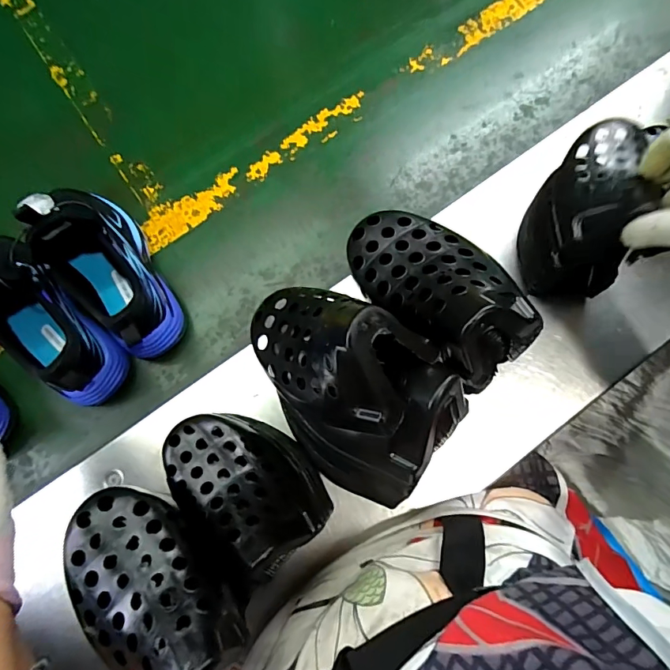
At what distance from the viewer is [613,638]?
19.4 centimetres

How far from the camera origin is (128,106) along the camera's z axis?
54.4cm

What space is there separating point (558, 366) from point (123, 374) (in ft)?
1.393

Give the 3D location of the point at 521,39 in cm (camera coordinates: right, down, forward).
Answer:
(23.3, -37.1, 55.4)

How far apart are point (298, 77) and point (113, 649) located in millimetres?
577

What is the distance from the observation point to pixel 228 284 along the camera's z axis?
475 mm

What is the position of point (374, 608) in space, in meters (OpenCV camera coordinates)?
(0.025, 0.172, 0.278)

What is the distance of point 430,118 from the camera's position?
0.522 m

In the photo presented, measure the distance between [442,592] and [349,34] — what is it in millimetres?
616

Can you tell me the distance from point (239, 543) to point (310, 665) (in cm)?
8.4

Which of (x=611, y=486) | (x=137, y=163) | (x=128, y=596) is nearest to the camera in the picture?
(x=128, y=596)

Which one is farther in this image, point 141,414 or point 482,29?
point 482,29

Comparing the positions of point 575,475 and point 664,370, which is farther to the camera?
point 575,475

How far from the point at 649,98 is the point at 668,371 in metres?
0.339

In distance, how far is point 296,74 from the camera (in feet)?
1.780

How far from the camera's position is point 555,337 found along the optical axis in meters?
0.428

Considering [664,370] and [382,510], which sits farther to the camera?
[664,370]

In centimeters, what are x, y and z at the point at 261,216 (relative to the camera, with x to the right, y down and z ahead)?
(-8.3, -13.3, 49.6)

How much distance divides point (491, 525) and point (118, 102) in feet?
2.032

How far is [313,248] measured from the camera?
0.483 meters

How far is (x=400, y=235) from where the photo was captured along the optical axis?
0.306 metres

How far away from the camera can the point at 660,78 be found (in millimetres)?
505

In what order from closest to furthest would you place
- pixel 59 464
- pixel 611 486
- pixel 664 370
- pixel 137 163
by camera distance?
pixel 59 464 → pixel 137 163 → pixel 664 370 → pixel 611 486
